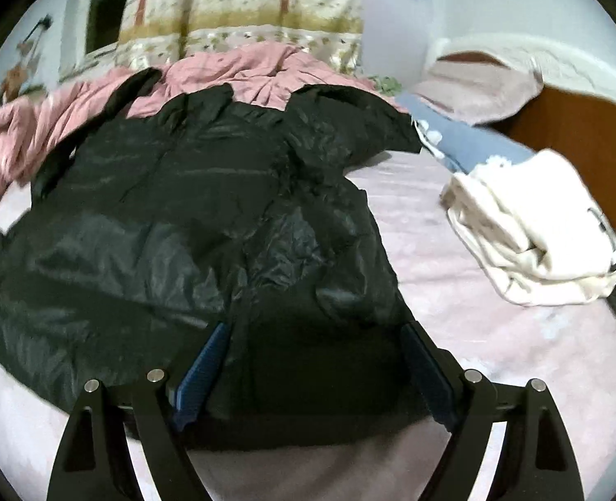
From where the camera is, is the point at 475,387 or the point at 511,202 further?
the point at 511,202

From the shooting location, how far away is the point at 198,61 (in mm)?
535

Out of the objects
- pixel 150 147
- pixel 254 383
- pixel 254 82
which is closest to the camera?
pixel 254 383

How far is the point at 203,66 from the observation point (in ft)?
1.76

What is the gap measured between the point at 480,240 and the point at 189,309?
0.933 ft

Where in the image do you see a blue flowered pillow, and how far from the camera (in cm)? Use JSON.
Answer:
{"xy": [472, 146], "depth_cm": 41.2}

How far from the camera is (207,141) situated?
1.146 feet

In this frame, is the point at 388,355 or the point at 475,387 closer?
the point at 475,387

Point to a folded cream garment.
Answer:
(534, 233)

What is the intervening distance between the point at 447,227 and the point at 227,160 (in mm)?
292

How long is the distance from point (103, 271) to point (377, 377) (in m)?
0.20

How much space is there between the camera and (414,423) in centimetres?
10.7

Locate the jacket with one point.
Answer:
(172, 233)

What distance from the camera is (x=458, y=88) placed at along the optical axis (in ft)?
1.88

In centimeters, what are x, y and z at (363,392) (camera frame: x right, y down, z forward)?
(2.7, 7.1, 11.0)

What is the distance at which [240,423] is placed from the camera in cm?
10.0

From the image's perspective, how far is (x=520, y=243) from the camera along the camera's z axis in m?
0.18

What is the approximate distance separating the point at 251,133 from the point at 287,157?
0.11 m

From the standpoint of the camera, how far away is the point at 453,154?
0.43 metres

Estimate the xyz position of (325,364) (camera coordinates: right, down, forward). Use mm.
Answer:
(9, 58, 118)
